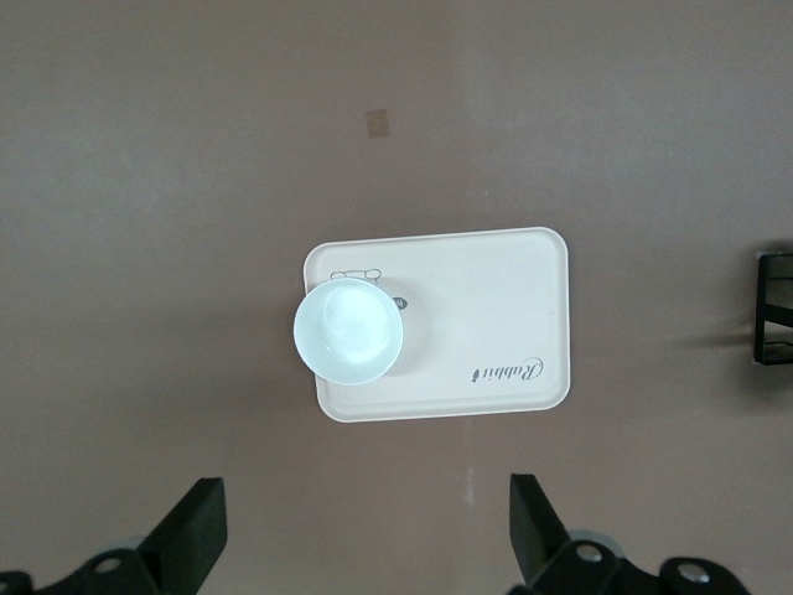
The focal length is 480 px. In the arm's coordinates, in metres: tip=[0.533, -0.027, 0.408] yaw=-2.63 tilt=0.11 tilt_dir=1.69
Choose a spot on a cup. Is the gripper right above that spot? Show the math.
Cup: at (348, 321)
Spot straight below the gripper: (406, 290)
Offset right in the image ≈ -0.067 m
Offset up in the image ≈ -0.034 m
Image right, in the arm's axes = (cos(yaw), sin(yaw)) = (cos(-2.63), sin(-2.63)) = (-0.872, -0.490)
Image up, in the arm's axes = (-sin(yaw), cos(yaw)) = (0.490, -0.872)
Move = offset right · image right + offset up · image up = -0.067 · (-0.872, -0.490) + (-0.034) · (0.490, -0.872) = (0.042, 0.062) m
New position = tip + move = (0.533, -0.027) + (0.042, 0.062) = (0.575, 0.035) m
Length of the move = √(0.042² + 0.062²) = 0.075 m
Lined up (within 0.02 m)? 0.075 ≥ 0.02, so no
